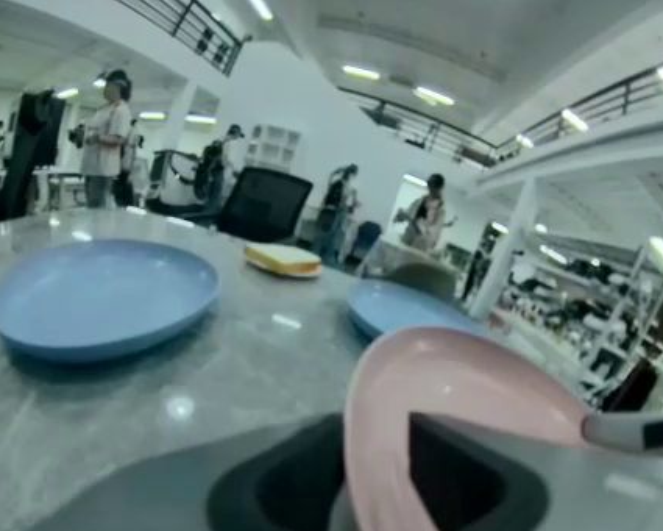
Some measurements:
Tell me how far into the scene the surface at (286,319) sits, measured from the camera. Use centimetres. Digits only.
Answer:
28.9
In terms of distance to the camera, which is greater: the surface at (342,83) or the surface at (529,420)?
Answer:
surface at (342,83)
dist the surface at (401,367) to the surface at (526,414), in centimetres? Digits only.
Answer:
11.5
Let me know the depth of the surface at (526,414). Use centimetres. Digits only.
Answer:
11.9
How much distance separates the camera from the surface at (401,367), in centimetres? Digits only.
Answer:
13.4
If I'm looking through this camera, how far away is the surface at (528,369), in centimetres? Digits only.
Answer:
13.9
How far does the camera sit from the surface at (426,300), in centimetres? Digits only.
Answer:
44.0
